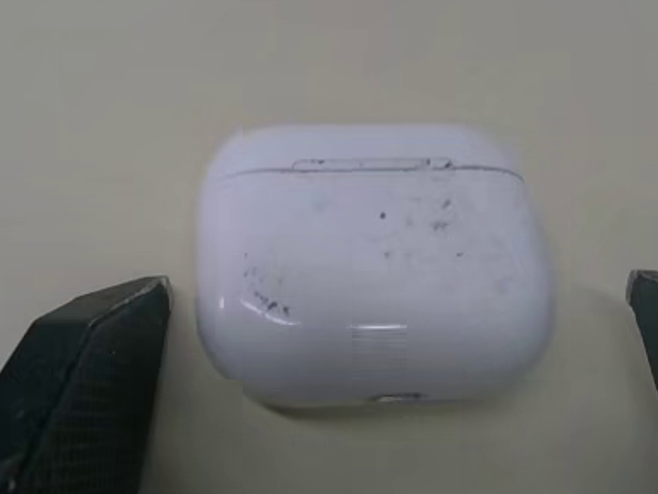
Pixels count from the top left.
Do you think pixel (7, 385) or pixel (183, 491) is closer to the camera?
pixel (7, 385)
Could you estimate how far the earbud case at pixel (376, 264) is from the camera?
8.4 cm
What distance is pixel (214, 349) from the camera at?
8.7 cm
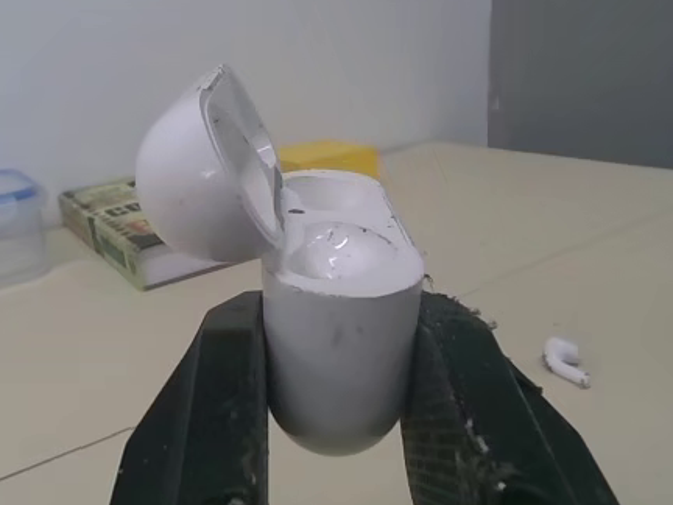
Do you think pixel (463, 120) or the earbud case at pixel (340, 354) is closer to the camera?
the earbud case at pixel (340, 354)
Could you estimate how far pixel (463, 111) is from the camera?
89.3 cm
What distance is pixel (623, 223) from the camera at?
49.0 cm
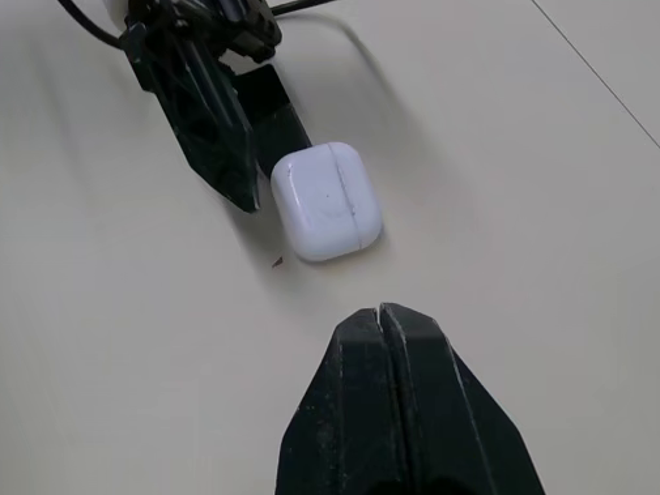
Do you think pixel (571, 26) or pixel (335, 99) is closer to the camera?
pixel (335, 99)
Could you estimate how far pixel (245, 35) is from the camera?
21.2 cm
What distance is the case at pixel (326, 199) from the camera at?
23.3 cm
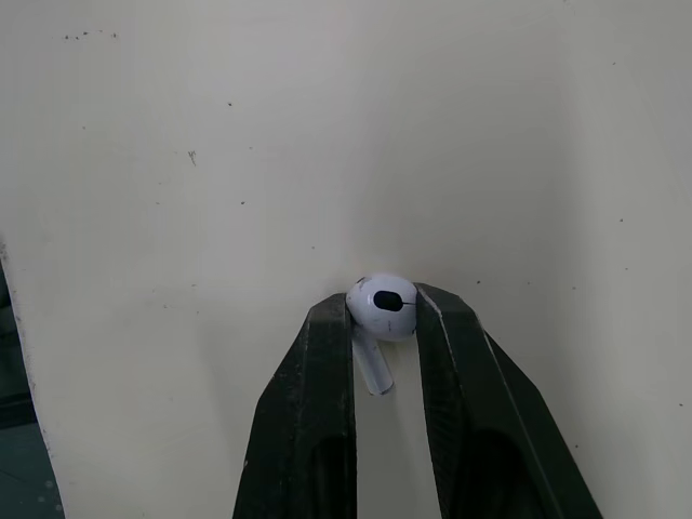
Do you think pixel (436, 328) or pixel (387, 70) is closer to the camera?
pixel (436, 328)
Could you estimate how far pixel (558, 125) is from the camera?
10.1 cm
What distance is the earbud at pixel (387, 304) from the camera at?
9.0 cm
